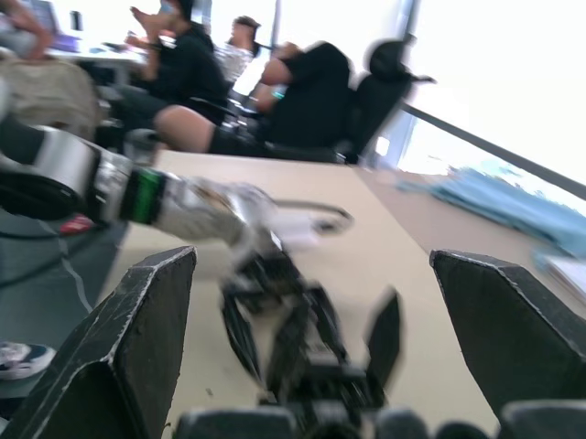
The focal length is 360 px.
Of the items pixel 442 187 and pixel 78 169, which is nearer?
pixel 78 169

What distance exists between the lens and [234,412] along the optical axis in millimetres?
51

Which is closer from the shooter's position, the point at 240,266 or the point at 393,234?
the point at 240,266

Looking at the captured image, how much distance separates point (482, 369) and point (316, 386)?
0.482 feet

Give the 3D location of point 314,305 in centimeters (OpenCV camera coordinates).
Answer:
(1.5, 6.8, 28.0)

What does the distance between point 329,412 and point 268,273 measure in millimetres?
145

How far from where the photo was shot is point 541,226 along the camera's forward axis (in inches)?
23.95

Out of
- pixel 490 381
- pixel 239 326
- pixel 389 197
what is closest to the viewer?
pixel 490 381

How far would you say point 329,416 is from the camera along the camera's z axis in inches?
7.69

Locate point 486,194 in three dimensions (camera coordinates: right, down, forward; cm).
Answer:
(38.5, -4.5, 72.7)

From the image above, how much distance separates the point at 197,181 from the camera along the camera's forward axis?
1.127 ft

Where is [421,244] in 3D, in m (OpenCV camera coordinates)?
(0.185, 0.041, 0.531)

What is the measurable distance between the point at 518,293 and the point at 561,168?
1067 mm

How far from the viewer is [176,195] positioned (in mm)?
333

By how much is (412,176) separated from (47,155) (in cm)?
71.9

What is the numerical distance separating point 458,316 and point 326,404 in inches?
5.47

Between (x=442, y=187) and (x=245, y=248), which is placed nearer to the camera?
(x=245, y=248)

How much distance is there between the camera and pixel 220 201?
1.116 ft

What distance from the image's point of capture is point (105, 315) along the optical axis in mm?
64

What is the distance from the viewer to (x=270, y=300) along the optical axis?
33.1cm

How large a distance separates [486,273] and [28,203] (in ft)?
1.057

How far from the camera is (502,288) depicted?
0.074m

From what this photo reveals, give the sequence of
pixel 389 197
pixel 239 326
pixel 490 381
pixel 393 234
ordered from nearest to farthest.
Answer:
pixel 490 381, pixel 239 326, pixel 393 234, pixel 389 197
